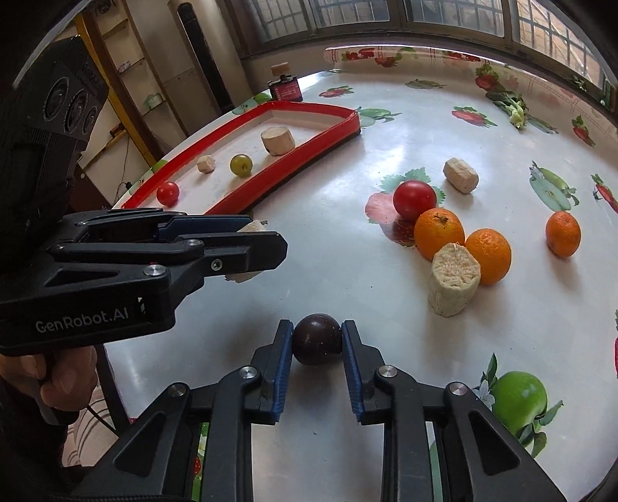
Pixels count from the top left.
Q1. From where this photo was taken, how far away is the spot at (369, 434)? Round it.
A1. 4 in

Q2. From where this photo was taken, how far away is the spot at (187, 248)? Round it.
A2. 3 in

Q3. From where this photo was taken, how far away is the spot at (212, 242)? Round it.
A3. 4 in

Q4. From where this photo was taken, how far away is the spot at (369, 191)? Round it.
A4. 8 in

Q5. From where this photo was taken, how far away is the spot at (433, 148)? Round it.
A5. 8 in

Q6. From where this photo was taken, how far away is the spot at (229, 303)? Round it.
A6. 6 in

